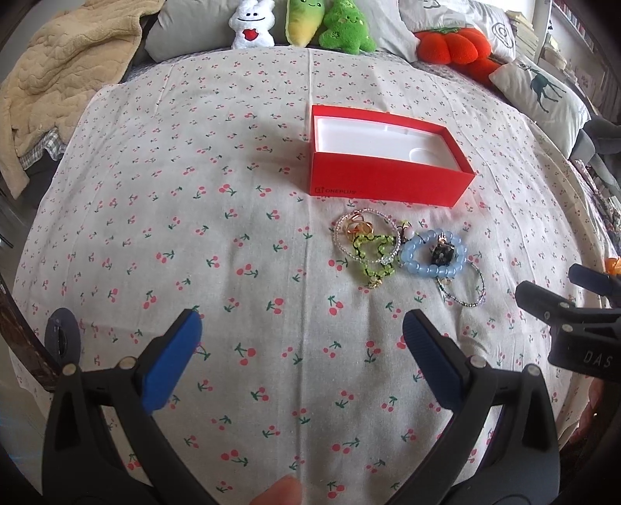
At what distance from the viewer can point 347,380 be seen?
5.80 inches

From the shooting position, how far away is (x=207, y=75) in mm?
352

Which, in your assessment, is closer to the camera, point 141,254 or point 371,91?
point 141,254

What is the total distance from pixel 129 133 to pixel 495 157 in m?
0.669

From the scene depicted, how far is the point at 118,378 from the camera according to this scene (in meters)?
0.051

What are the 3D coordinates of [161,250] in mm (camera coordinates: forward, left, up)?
(194, 128, -5)

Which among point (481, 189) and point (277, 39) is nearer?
point (481, 189)

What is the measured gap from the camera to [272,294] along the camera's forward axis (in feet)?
0.597

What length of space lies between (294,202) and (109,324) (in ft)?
0.697

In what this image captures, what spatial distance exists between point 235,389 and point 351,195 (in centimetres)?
20.6

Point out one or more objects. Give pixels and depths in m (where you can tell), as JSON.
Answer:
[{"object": "beige blanket", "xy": [58, 77]}, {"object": "orange pumpkin cushion", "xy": [450, 42]}, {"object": "dark charm", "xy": [442, 253], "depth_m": 0.203}, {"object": "green bead bracelet", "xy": [370, 253]}, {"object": "clear bead bracelet", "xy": [342, 242]}, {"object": "open red box", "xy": [388, 182], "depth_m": 0.220}]

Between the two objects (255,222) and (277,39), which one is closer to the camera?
(255,222)

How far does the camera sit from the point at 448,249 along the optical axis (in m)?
0.202

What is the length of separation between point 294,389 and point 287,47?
0.599 meters

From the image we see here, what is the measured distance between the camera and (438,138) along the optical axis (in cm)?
24.6

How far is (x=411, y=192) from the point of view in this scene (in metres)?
0.230

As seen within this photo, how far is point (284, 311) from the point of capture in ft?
0.572

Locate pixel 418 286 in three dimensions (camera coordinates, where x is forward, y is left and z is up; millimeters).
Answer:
(189, -104, -36)
